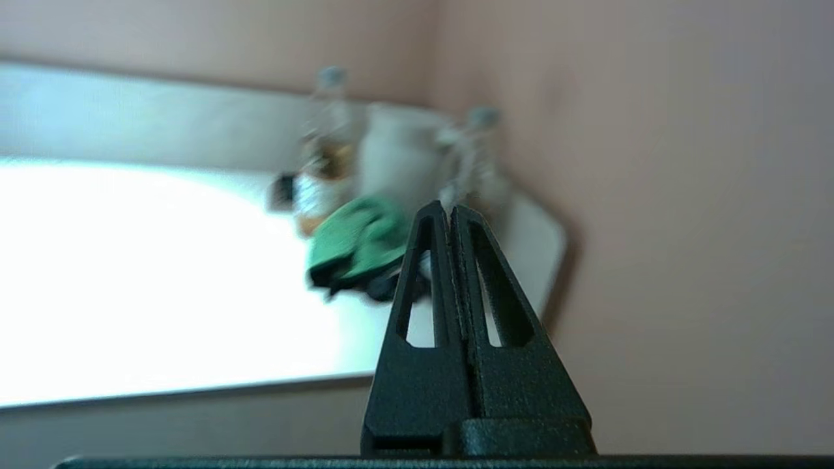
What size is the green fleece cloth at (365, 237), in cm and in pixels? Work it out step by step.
Physical size ≈ 13.7 cm
Opposite edges: (309, 269), (404, 216)
Size in pixels = √((404 − 309)² + (269 − 216)²) = 109 px
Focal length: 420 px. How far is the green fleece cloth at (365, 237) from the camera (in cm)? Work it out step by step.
Distance = focal length × physical size / size in pixels = 420 × 13.7 / 109 = 52.8 cm
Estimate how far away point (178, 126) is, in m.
0.717
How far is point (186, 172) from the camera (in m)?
0.739
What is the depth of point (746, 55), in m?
0.249
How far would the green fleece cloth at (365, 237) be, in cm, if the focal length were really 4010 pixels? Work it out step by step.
Distance = focal length × physical size / size in pixels = 4010 × 13.7 / 109 = 504.0 cm
